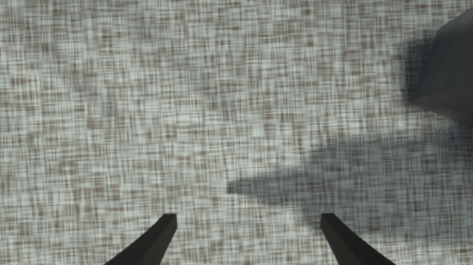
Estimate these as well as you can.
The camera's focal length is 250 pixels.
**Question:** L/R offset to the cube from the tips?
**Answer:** Best guess: 11.5 cm right.

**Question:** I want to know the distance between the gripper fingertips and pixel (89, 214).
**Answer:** About 11.8 cm.

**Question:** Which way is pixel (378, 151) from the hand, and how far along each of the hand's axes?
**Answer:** Shift 9.0 cm right, 2.3 cm up and 5.6 cm forward.

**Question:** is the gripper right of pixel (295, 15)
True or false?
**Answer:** False

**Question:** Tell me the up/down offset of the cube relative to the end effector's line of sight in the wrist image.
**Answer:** 7.4 cm up.

